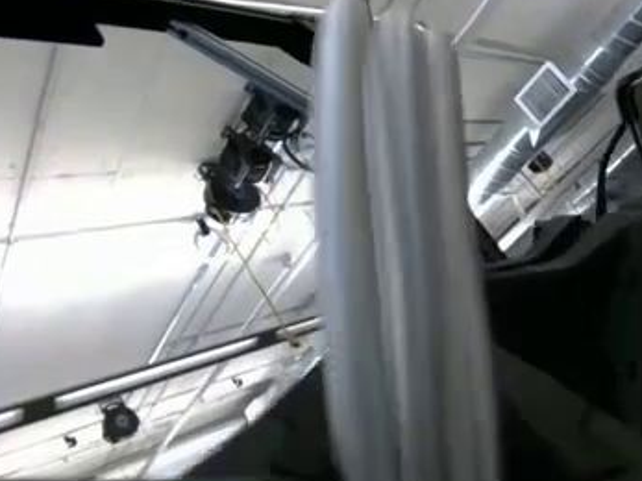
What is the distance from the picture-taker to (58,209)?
9.282ft

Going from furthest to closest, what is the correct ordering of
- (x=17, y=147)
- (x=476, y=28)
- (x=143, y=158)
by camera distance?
(x=476, y=28), (x=143, y=158), (x=17, y=147)

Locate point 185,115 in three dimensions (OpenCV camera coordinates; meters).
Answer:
(-0.612, -0.569, 2.763)

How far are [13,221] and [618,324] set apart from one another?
2.980 meters

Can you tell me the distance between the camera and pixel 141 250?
10.940 feet

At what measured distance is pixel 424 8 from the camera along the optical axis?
2.922 metres

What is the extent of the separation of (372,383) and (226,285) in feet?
13.039

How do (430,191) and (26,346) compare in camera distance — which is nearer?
(430,191)

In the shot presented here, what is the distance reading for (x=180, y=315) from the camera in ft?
13.135

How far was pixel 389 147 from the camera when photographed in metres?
0.077

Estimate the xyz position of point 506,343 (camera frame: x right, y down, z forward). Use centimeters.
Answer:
(5.2, 2.9, 16.4)

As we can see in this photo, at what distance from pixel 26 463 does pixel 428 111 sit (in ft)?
16.595

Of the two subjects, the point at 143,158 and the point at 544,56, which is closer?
the point at 143,158

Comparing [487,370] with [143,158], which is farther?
[143,158]

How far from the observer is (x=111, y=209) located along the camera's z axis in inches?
117.97

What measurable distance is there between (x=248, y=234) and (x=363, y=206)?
3.629 metres

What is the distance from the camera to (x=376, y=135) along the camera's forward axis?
0.255 feet

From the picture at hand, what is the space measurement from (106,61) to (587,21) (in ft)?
9.295

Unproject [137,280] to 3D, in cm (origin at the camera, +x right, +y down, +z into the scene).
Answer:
(-106.0, 23.3, 351.3)

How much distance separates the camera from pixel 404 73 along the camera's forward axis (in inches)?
3.09

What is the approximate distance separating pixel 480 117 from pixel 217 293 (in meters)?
2.089

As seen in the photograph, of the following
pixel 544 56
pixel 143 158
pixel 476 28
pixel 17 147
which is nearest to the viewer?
pixel 17 147

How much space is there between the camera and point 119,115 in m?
2.585
